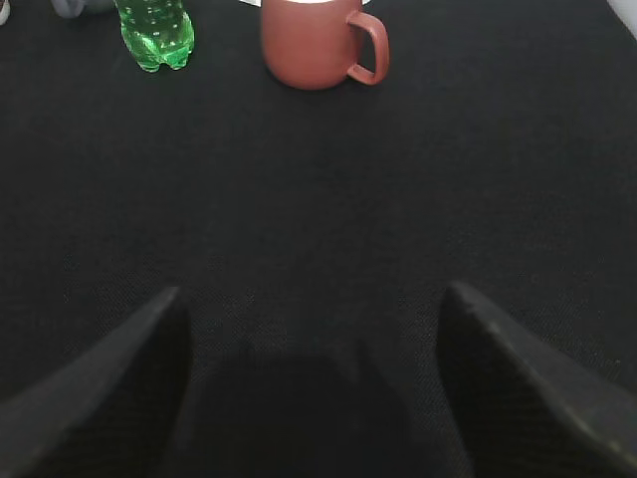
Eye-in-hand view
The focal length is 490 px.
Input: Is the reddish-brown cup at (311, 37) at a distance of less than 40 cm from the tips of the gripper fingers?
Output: Yes.
